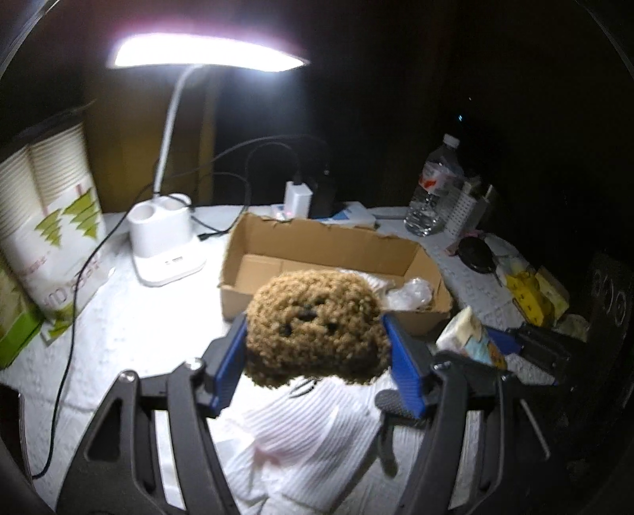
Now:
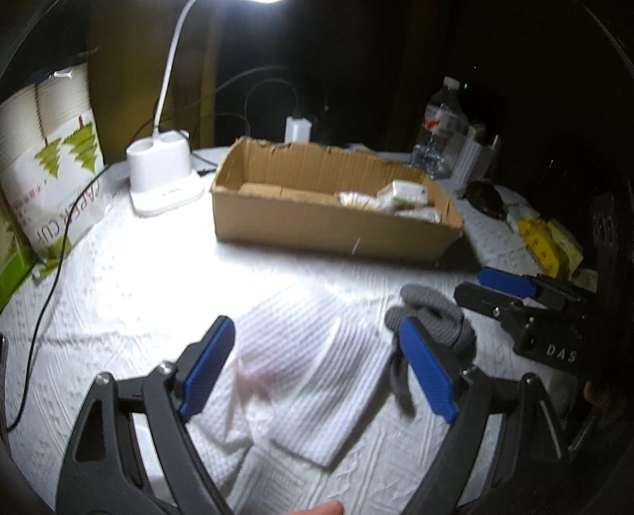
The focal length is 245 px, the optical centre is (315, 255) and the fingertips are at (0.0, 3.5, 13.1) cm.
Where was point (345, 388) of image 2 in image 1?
[341, 457]
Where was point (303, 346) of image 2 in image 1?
[309, 430]
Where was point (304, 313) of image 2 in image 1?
[309, 405]
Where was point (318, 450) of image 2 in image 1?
[320, 500]
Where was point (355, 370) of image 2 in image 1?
[349, 444]
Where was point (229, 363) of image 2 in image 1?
[250, 444]
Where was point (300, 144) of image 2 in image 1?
[301, 220]
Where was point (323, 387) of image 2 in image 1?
[323, 458]
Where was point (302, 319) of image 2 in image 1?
[308, 410]
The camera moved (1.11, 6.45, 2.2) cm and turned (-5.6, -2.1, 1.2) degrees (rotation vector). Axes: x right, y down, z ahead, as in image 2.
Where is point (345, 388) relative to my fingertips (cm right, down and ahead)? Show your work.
Same point in image 1: (341, 457)
Lens distortion: too large to triangulate
Depth ≈ 14.6 cm
Right of the camera ≈ 2.0 cm
Down from the camera ≈ 8.9 cm
From the fingertips = (right, down, depth) - fingertips = (2.0, 8.9, 14.6) - (0.0, 3.5, 13.1) = (2.0, 5.4, 1.5) cm
Between the fingers? no
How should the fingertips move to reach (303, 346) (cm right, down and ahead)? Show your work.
Same point in image 1: (309, 430)
Lens distortion: too large to triangulate
Depth ≈ 14.6 cm
Right of the camera ≈ -0.8 cm
Down from the camera ≈ 5.7 cm
From the fingertips = (right, down, depth) - fingertips = (-0.8, 5.7, 14.6) - (0.0, 3.5, 13.1) = (-0.8, 2.2, 1.5) cm
Between the fingers? no
